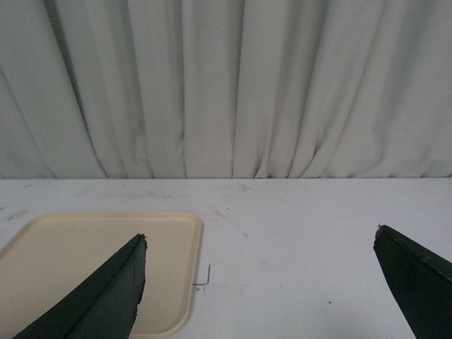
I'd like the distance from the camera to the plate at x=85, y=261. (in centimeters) 42.7 centimetres.
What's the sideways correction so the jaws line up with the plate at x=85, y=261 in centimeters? 22.4 centimetres to the left.
